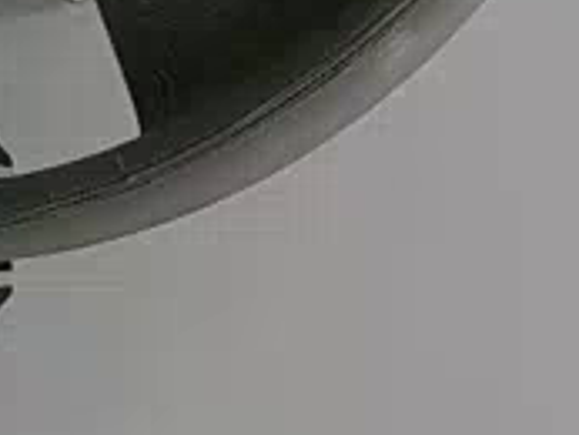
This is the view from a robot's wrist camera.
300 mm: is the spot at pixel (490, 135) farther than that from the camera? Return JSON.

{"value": true}

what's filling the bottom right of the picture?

it's just a plain grey surface with nothing on it.

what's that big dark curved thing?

it looks like part of a wheel or a similar round frame, though only a section of it is in view.

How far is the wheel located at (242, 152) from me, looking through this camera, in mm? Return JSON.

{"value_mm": 116}

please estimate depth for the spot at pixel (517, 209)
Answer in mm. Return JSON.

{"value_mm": 356}

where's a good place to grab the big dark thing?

pinch it across its outer edge

